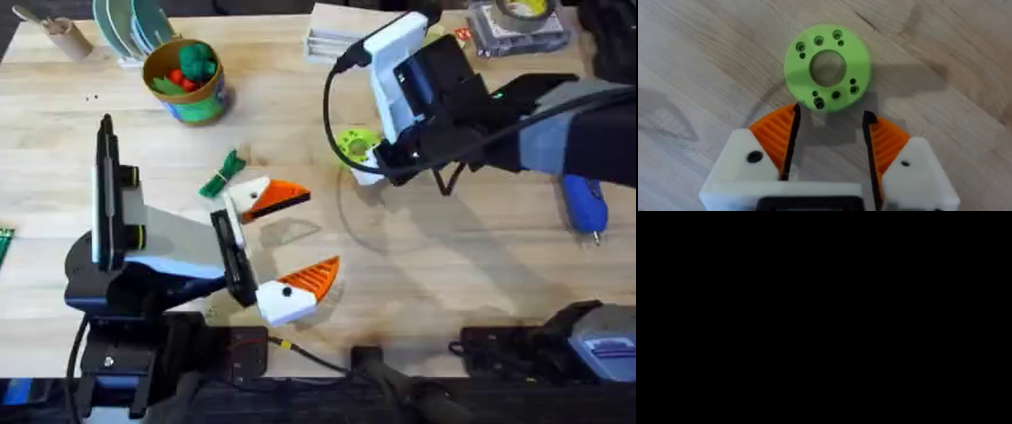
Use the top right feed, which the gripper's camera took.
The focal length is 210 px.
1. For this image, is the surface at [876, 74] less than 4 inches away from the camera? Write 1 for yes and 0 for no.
0
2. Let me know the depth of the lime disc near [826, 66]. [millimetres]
228 millimetres
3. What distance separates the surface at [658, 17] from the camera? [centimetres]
22.8 centimetres
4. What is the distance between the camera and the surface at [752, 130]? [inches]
6.5 inches
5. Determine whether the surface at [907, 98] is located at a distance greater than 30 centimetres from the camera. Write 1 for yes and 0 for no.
0
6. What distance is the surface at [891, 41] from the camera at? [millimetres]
229 millimetres
